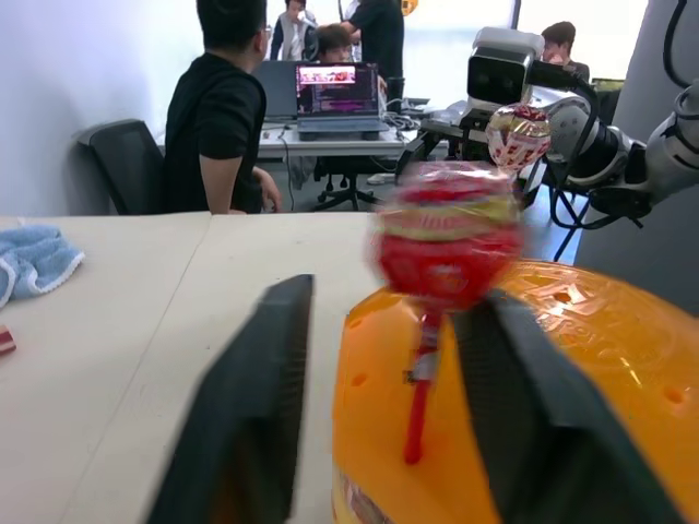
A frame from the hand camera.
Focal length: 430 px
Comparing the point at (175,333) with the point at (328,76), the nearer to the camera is the point at (175,333).
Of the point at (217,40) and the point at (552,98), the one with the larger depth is the point at (217,40).
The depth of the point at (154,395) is 0.38m.
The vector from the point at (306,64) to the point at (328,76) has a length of 0.08m.
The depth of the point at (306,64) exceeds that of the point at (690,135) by 1.07m.
